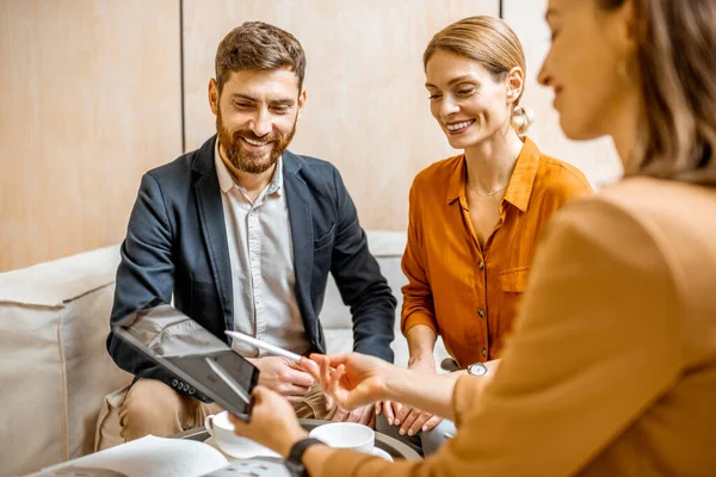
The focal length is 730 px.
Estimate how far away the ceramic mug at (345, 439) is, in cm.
119.4
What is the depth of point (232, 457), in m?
1.220
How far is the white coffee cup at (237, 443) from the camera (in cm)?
120.9
